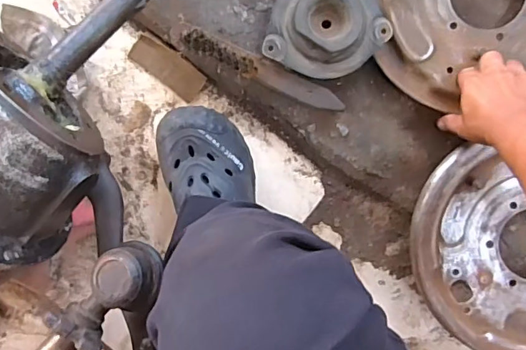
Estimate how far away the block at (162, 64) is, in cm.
63.9
